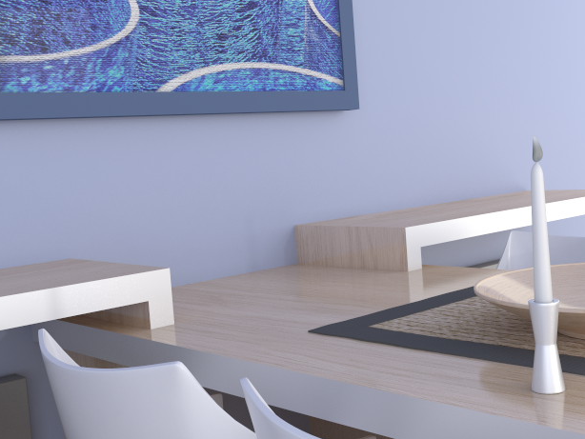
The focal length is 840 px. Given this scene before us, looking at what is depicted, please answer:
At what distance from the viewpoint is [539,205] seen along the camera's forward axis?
112cm

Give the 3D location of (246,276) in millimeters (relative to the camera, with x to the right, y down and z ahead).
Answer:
(-134, 166, 2464)

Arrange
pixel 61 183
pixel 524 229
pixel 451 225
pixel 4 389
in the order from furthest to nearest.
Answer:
pixel 524 229
pixel 451 225
pixel 61 183
pixel 4 389

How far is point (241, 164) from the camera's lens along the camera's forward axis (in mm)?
2521

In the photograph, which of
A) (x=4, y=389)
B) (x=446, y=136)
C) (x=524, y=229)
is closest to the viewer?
(x=4, y=389)

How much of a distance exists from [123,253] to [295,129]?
0.72 metres

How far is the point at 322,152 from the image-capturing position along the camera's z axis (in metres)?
2.74

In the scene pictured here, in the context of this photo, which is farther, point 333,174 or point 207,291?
point 333,174

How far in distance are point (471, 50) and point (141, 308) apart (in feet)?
6.42

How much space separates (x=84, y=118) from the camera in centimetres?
218

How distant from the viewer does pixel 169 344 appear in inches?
64.1

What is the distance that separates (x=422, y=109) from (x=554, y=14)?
1008 millimetres

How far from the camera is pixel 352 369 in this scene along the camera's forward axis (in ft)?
4.40

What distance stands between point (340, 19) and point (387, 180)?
0.59 m

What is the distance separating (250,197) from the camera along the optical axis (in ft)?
8.35

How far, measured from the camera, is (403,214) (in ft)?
9.02

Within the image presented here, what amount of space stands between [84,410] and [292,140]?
4.94 feet

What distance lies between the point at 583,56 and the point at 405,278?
2094 millimetres

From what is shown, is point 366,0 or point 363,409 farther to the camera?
point 366,0

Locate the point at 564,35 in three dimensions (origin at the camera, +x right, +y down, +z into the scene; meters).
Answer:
(1.20, -0.81, 3.69)

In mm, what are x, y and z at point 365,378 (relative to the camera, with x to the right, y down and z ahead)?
(111, 241, 1281)

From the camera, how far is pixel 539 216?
1.13 m
